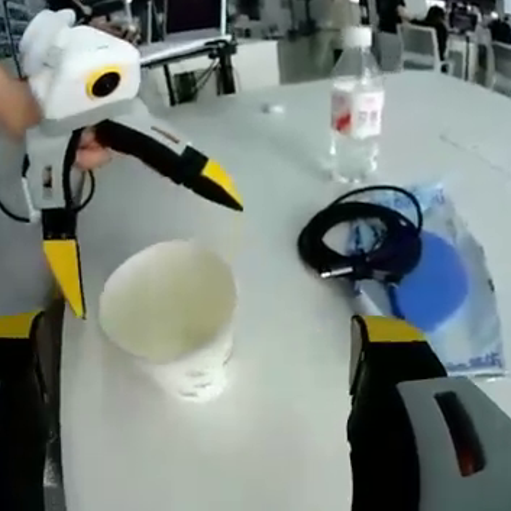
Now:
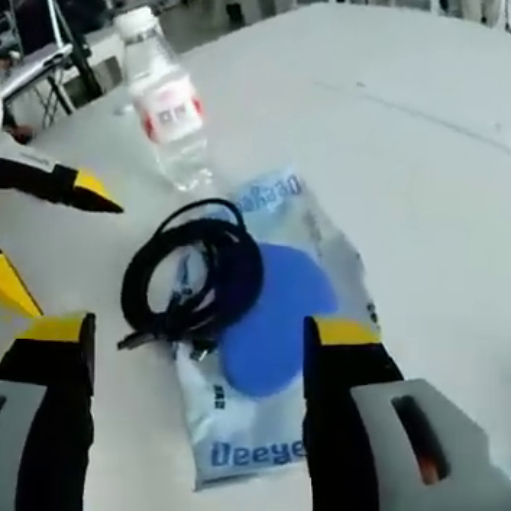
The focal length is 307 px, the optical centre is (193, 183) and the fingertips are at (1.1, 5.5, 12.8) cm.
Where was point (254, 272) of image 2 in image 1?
[415, 245]
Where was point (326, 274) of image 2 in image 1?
[460, 256]
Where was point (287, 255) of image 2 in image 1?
[435, 240]
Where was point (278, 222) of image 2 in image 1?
[427, 219]
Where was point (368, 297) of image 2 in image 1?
[489, 275]
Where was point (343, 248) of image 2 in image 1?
[472, 243]
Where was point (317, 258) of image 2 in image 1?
[454, 246]
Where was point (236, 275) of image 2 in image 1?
[405, 243]
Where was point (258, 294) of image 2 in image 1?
[418, 261]
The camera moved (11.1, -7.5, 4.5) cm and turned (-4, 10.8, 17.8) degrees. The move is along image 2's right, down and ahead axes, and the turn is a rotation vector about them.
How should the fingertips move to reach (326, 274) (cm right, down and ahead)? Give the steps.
Same point in image 1: (460, 256)
Lens distortion: too large to triangulate
Estimated depth ≈ 17.6 cm
Right of the camera ≈ 8.4 cm
Down from the camera ≈ 5.8 cm
Offset = (right, down, depth) − fingertips = (8.4, 5.8, 17.6) − (1.1, 5.5, 12.8) = (7.3, 0.3, 4.8) cm
If I closed now, would that point be between the fingertips? no
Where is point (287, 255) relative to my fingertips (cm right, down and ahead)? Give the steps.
Same point in image 1: (435, 240)
Lens distortion: too large to triangulate
Estimated depth ≈ 19.6 cm
Right of the camera ≈ 6.3 cm
Down from the camera ≈ 4.9 cm
Offset = (right, down, depth) − fingertips = (6.3, 4.9, 19.6) − (1.1, 5.5, 12.8) = (5.2, -0.6, 6.8) cm
If I closed now, would that point be between the fingertips? no
